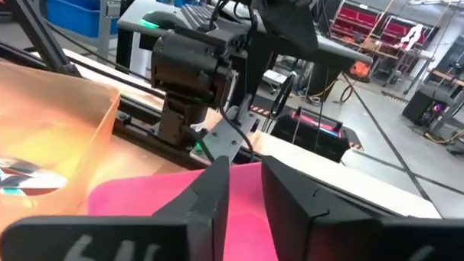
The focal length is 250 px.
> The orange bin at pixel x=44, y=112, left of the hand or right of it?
From what I can see, left.
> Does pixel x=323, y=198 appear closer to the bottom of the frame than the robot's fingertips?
Yes.
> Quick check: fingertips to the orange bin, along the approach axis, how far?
0.208 m in the pointing direction.
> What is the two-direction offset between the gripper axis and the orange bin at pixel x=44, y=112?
It's 0.243 m left and 0.041 m down.
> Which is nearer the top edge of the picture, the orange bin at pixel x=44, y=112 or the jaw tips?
The orange bin at pixel x=44, y=112 is nearer the top of the picture than the jaw tips.
